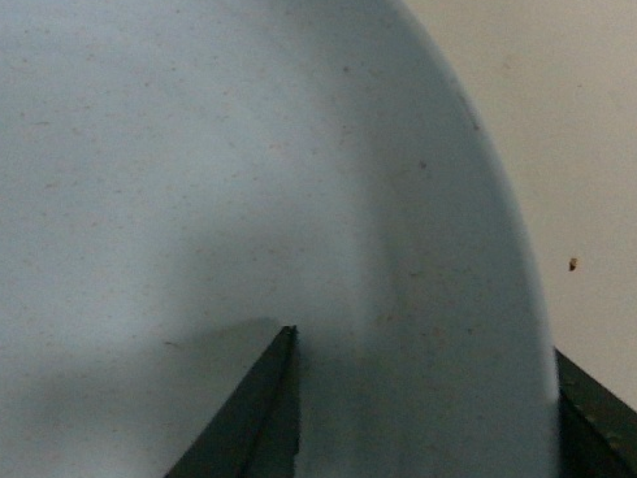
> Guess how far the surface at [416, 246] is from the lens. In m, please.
I'd estimate 0.094 m.
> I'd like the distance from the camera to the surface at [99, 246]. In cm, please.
Approximately 10.8 cm.
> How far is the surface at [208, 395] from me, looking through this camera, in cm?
Depth: 10.3 cm.
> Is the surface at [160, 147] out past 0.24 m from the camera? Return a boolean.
False
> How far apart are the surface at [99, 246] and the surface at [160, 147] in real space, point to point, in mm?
About 24 mm apart.
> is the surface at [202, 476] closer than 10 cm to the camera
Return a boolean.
True
